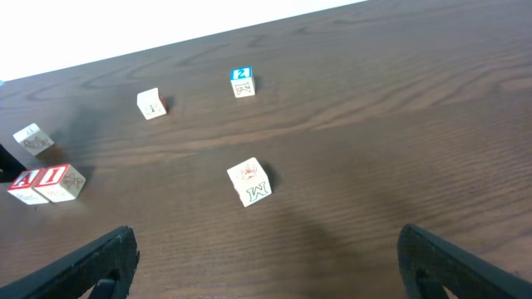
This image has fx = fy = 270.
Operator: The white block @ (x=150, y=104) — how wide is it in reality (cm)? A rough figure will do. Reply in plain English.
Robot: I'd estimate 3 centimeters.
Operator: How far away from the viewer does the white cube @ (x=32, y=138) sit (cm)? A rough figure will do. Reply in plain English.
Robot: Close to 37 centimeters.
